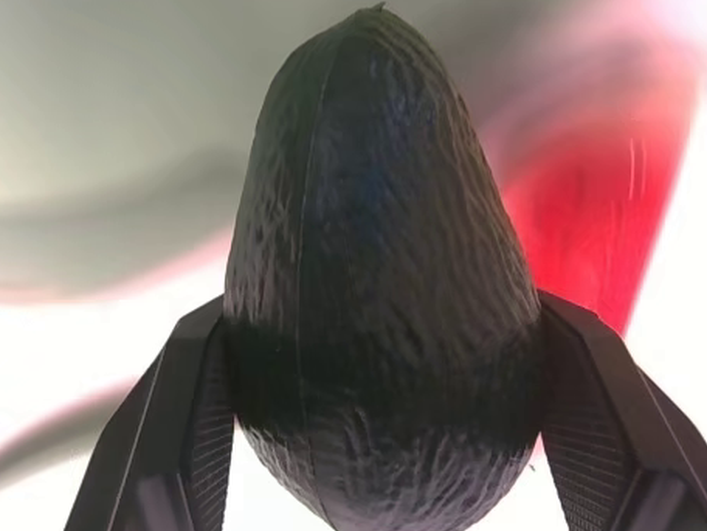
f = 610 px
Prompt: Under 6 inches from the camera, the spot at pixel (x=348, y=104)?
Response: Yes

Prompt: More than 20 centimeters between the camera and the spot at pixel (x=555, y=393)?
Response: No

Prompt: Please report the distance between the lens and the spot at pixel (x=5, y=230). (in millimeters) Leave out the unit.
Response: 161

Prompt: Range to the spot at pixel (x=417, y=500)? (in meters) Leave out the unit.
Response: 0.105

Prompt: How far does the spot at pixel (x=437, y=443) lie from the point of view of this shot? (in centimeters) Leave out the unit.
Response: 9.9

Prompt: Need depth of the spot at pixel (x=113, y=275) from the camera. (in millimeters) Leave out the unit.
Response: 180

